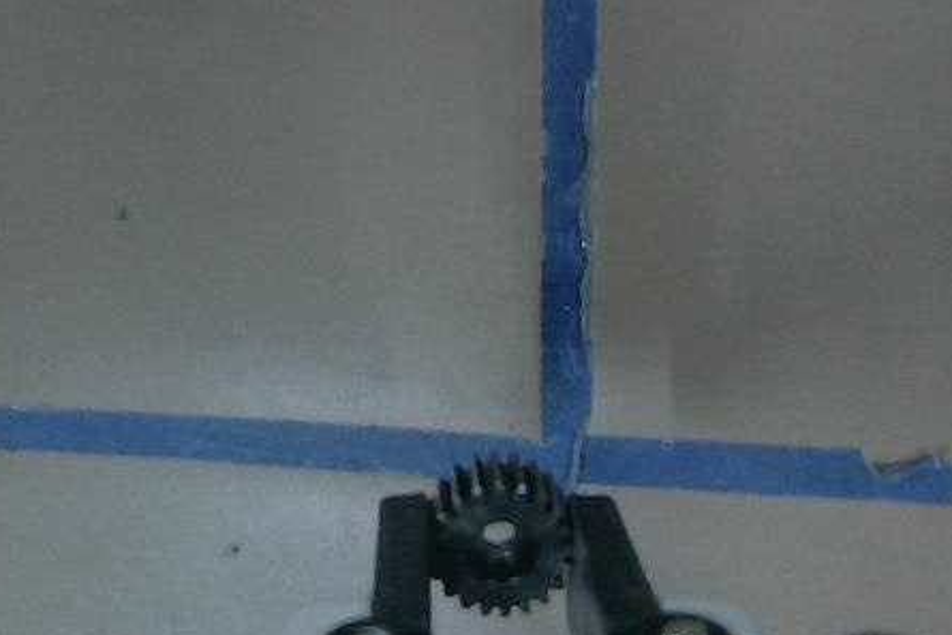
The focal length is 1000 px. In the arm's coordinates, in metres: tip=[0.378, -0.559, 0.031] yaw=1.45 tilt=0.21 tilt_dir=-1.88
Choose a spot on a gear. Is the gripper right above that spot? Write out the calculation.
Gear: pixel (501, 527)
Where the gripper would land: (496, 558)
Gap right in the picture ≈ 0.003 m
Gap up in the picture ≈ 0.009 m
Picture right, in the arm's axes = (cos(yaw), sin(yaw)) = (cos(1.45), sin(1.45)) = (0.121, 0.993)
Picture up, in the arm's axes = (-sin(yaw), cos(yaw)) = (-0.993, 0.121)
Move = gap right × picture right + gap up × picture up = 0.003 × (0.121, 0.993) + 0.009 × (-0.993, 0.121) = (-0.009, 0.004) m
Goal = tip + move = (0.378, -0.559) + (-0.009, 0.004) = (0.369, -0.555) m
Length of the move = √((-0.009)² + 0.004²) = 0.010 m
Lined up (within 0.02 m)? 0.010 < 0.02, so yes
